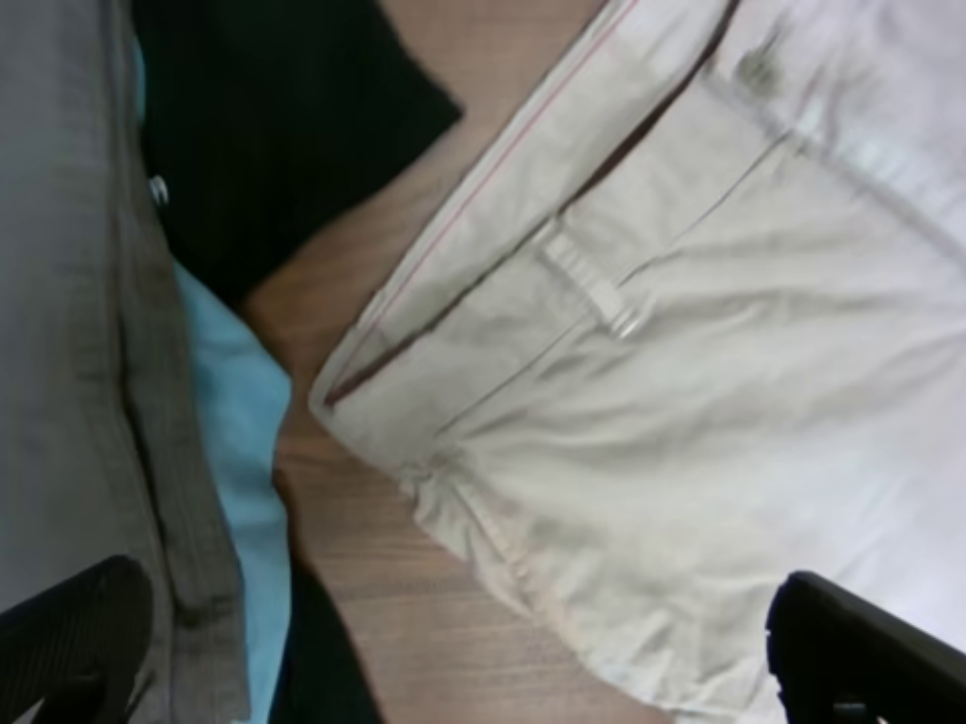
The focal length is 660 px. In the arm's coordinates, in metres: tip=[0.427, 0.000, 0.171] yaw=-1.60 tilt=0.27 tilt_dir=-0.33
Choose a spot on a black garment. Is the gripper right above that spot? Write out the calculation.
Black garment: pixel (294, 107)
Spot straight below the gripper: (427, 354)
Offset right in the image ≈ -0.052 m
Offset up in the image ≈ 0.099 m
Image right, in the arm's axes = (cos(yaw), sin(yaw)) = (cos(-1.60), sin(-1.60)) = (-0.029, -1.000)
Image up, in the arm's axes = (-sin(yaw), cos(yaw)) = (1.000, -0.029)
Move = offset right · image right + offset up · image up = -0.052 · (-0.029, -1.000) + 0.099 · (1.000, -0.029) = (0.101, 0.049) m
Goal = tip + move = (0.427, 0.000) + (0.101, 0.049) = (0.528, 0.049) m
Length of the move = √(0.101² + 0.049²) = 0.112 m
Lined up (within 0.02 m)? 0.112 ≥ 0.02, so no
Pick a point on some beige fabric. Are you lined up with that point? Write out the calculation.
Beige fabric: pixel (759, 383)
Spot straight below the gripper: (427, 354)
Offset right in the image ≈ 0.150 m
Offset up in the image ≈ -0.014 m
Image right, in the arm's axes = (cos(yaw), sin(yaw)) = (cos(-1.60), sin(-1.60)) = (-0.029, -1.000)
Image up, in the arm's axes = (-sin(yaw), cos(yaw)) = (1.000, -0.029)
Move = offset right · image right + offset up · image up = 0.150 · (-0.029, -1.000) + (-0.014) · (1.000, -0.029) = (-0.018, -0.150) m
Goal = tip + move = (0.427, 0.000) + (-0.018, -0.150) = (0.409, -0.150) m
Length of the move = √((-0.018)² + (-0.150)²) = 0.151 m
Lined up (within 0.02 m)? 0.151 ≥ 0.02, so no
